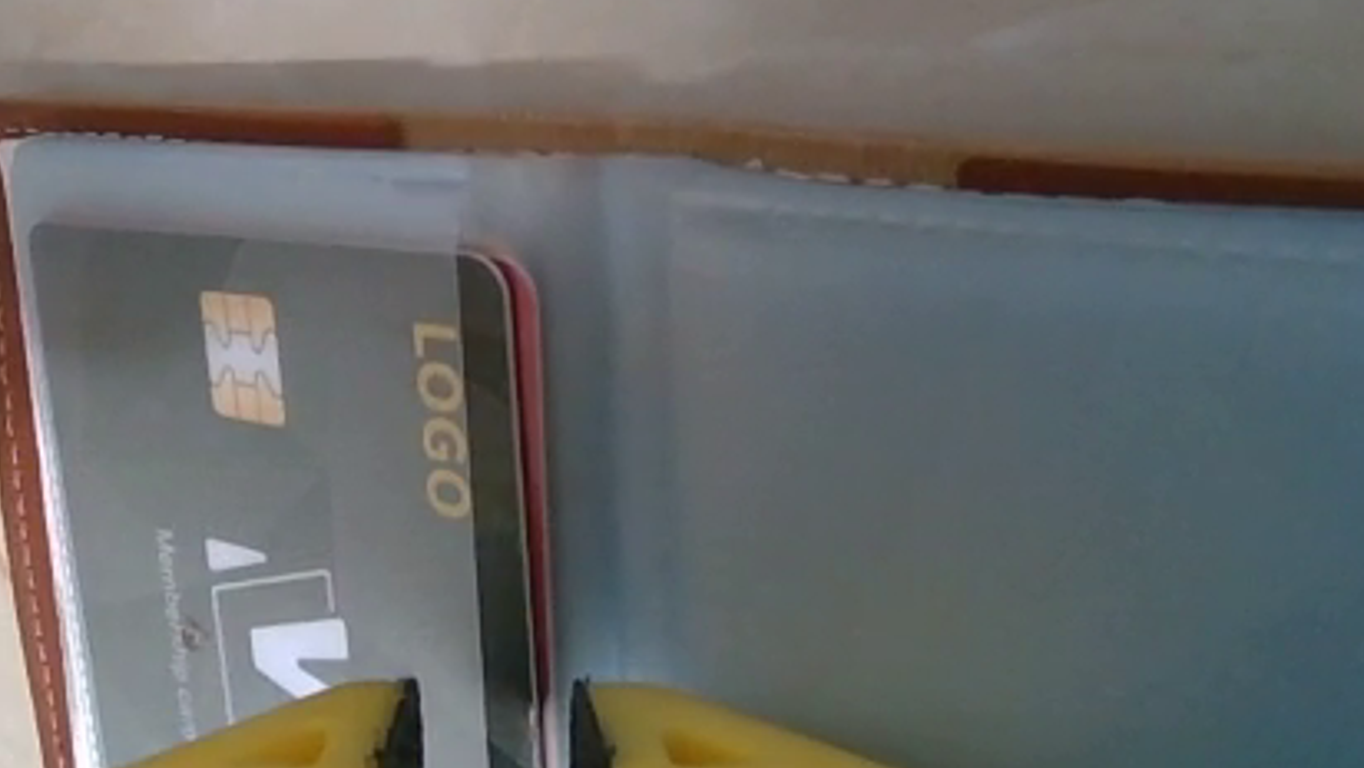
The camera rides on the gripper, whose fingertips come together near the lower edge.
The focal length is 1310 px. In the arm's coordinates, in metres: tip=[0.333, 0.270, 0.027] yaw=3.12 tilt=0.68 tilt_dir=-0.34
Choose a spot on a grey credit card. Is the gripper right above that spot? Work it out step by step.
Grey credit card: at (279, 422)
Where the gripper would land: (541, 710)
Error right in the picture ≈ -0.026 m
Error up in the picture ≈ 0.016 m
Picture right, in the arm's axes = (cos(yaw), sin(yaw)) = (cos(3.12), sin(3.12)) = (-1.000, 0.022)
Picture up, in the arm's axes = (-sin(yaw), cos(yaw)) = (-0.022, -1.000)
Move = error right · picture right + error up · picture up = -0.026 · (-1.000, 0.022) + 0.016 · (-0.022, -1.000) = (0.026, -0.017) m
New position = tip + move = (0.333, 0.270) + (0.026, -0.017) = (0.359, 0.253) m
Distance to move = √(0.026² + (-0.017)²) = 0.031 m
Lined up (within 0.02 m)? 0.031 ≥ 0.02, so no
